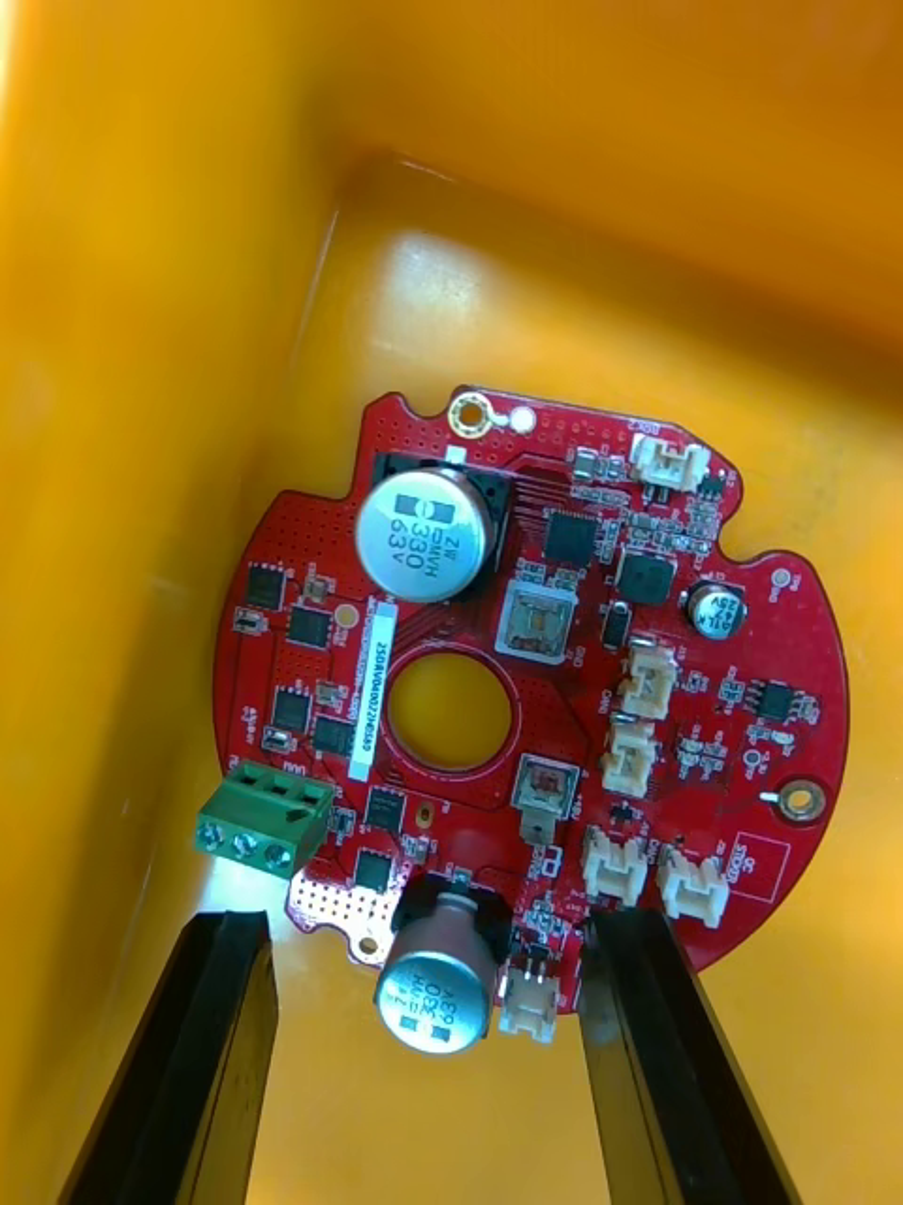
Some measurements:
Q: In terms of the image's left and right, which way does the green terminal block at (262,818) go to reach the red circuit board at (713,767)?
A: right
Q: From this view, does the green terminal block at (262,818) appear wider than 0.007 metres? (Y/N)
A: Y
